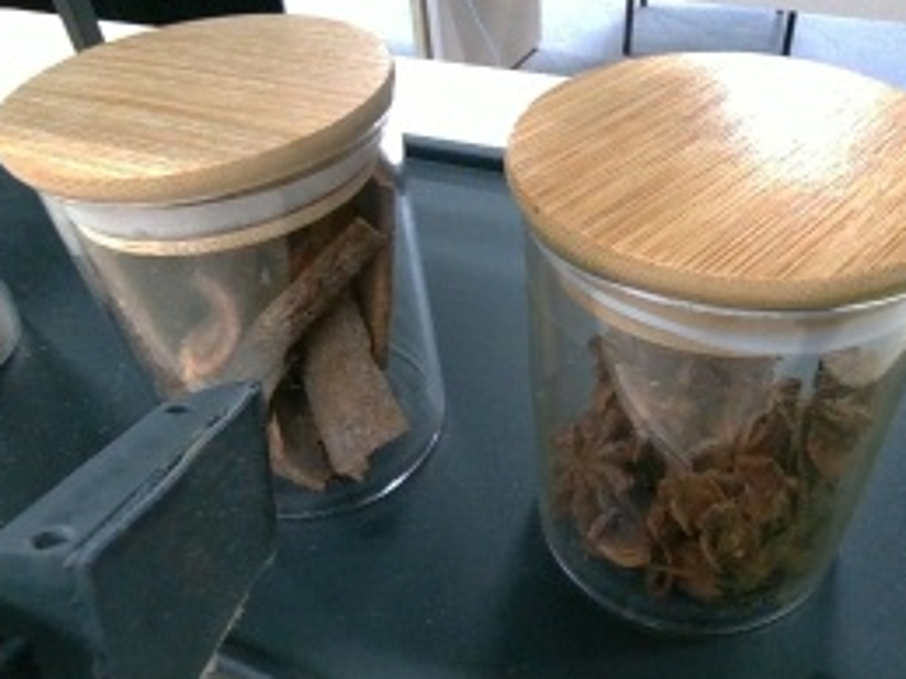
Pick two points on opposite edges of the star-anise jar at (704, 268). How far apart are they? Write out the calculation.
Physical size ≈ 10.5 cm
Edges: (578, 583), (789, 61)
Apparent size = √((789 - 578)² + (583 - 61)²) = 563 px
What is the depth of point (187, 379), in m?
0.14
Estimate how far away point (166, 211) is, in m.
0.12
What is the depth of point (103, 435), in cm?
19.3
